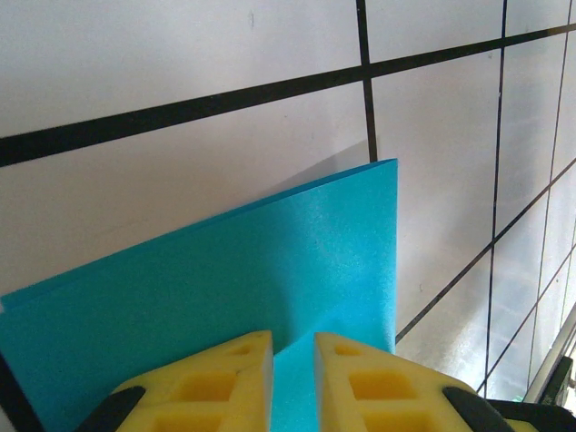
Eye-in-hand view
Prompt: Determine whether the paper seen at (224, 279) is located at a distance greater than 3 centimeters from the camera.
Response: Yep

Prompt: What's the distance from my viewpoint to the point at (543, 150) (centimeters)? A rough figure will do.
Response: 23 centimeters

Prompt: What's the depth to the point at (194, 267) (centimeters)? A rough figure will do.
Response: 7 centimeters

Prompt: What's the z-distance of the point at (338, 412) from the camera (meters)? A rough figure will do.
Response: 0.06 meters

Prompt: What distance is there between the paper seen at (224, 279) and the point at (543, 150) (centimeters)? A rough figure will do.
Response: 24 centimeters

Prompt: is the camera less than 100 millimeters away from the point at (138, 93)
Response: Yep

